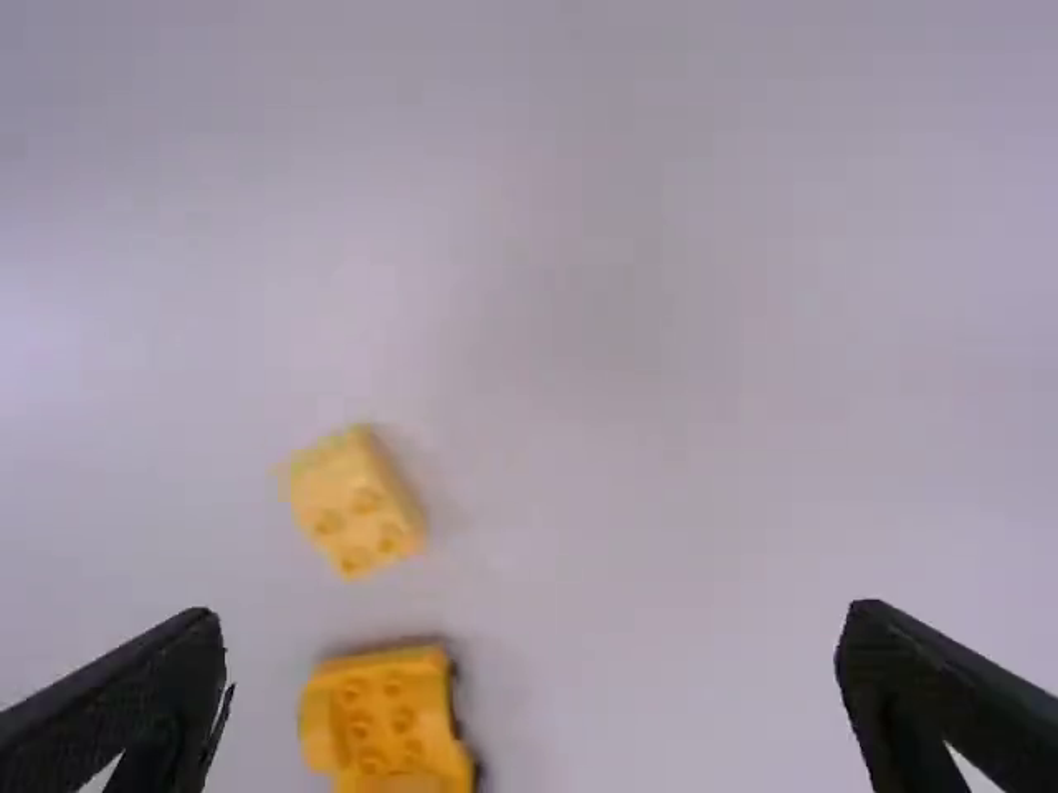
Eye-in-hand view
[request] Not the pixel distance, the real one: how far is the car assembly at [390, 721] from the studded yellow block at [356, 501] in m? Just the number.
[reply] 0.086
[request] Edge to edge, how wide is the studded yellow block in m? Just the number.
[reply] 0.040
